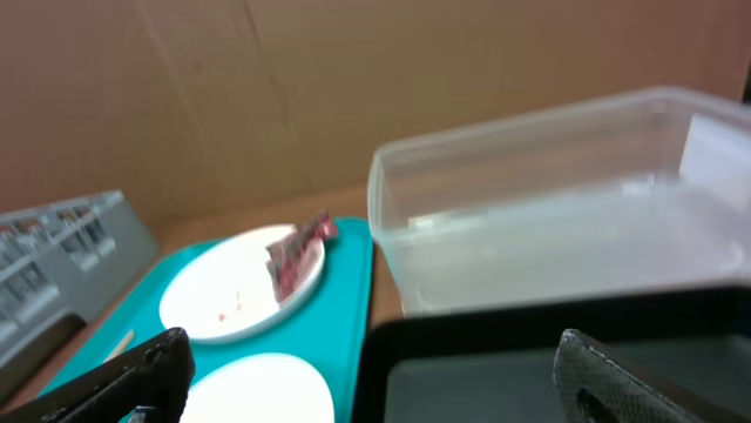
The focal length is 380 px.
Do you need to move left to be aligned with the black tray at [458, 368]? Format: JSON
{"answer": false}

Do you need to move left to be aligned with the plate at [223, 287]? Format: JSON
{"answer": true}

After a 20 centimeters push forward along its pointing axis, is the end effector still shy of the plate at [223, 287]? Format: JSON
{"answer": true}

Determine the axial distance between the fingertips and the black tray at [458, 368]. Use centimeters. Format: JSON
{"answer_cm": 13.7}

Determine the vertical component, in the gripper camera image, of the black tray at [458, 368]'s offset from the gripper's pointing line. Use centimeters. Format: JSON Count down as positive.
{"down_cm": 15.4}

